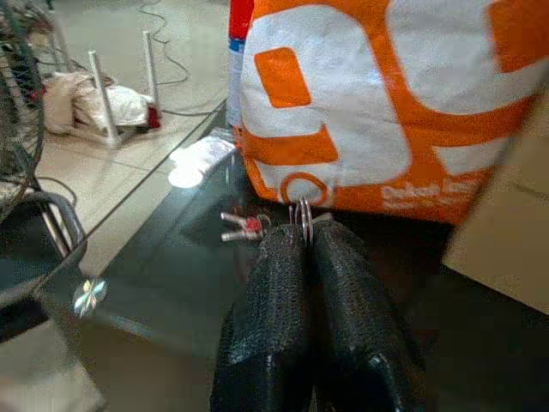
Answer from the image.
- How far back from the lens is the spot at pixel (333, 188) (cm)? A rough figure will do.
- 36 cm.
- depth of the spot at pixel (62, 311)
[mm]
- 300 mm.
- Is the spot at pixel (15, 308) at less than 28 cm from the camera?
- No.
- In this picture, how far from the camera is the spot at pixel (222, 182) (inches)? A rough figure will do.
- 17 in.
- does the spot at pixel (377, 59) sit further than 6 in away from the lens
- Yes.
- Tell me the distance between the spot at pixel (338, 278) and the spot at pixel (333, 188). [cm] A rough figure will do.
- 30 cm.
